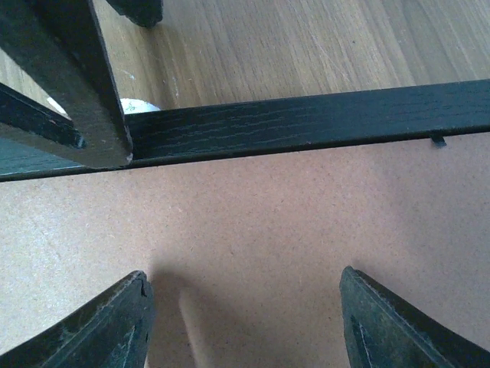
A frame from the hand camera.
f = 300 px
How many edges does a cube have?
A cube has twelve edges.
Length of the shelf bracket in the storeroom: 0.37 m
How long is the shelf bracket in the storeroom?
0.37 m
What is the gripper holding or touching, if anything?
The gripper has nothing between its fingers and doesn't appear to be holding anything.
Tool tip moves 1 inch along its heading. Still short of the backing board seen at (253, 222) afterwards?
nope
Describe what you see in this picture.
Two dark gripper fingers are in front of a flat pinkish-brown board edged by a black wooden strip, with more black pieces at the upper left and a wood-grain surface behind.
Where do I need to move, side to side and up and down, to be pointing at the backing board seen at (253, 222)?
Roughly 0.1 inches to the right and 0.6 inches up.
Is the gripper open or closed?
The gripper is open, with a wide gap between its two fingers.
